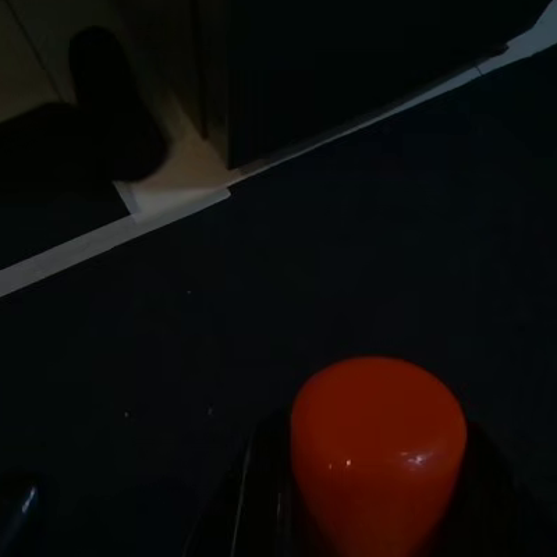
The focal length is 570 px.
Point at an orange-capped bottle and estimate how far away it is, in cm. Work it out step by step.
Position in the image: (378, 426)
Edge pixels: (297, 502), (449, 502)
Size in pixels = 449 − 297 = 152 px
Physical size ≈ 2.0 cm
Depth = focal length × physical size / size in pixels = 570 × 2.0 / 152 = 7.5 cm
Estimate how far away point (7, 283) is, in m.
0.583
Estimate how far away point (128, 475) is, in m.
0.557
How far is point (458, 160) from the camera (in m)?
0.680
